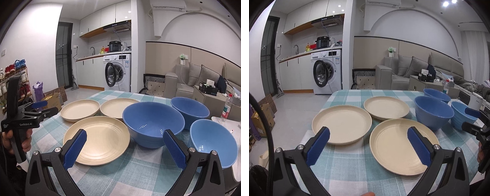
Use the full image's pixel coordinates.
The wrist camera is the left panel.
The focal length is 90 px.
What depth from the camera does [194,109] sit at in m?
0.321

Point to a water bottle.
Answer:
(226, 108)

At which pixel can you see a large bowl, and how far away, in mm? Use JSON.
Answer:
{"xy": [152, 122], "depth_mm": 296}

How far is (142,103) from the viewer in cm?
30.2

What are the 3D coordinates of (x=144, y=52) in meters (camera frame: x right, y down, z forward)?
(0.443, -1.151, 1.785)

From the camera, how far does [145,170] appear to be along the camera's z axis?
0.170 metres

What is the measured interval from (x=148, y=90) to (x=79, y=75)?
2060 millimetres

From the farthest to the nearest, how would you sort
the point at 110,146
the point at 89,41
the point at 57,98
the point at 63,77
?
the point at 89,41 → the point at 63,77 → the point at 57,98 → the point at 110,146

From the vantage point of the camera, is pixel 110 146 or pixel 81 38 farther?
pixel 81 38

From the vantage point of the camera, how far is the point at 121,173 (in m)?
0.163

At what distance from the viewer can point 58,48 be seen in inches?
66.45

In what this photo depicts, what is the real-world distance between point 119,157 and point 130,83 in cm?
166.4

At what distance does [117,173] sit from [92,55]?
313.7 centimetres

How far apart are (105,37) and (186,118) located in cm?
283.7

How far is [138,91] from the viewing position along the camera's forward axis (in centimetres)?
184.0

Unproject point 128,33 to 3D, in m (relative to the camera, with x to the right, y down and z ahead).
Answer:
(0.087, -1.784, 1.840)

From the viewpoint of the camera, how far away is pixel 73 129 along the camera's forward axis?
26.9 centimetres

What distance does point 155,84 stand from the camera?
204.5 cm

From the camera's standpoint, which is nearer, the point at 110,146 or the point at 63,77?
the point at 110,146
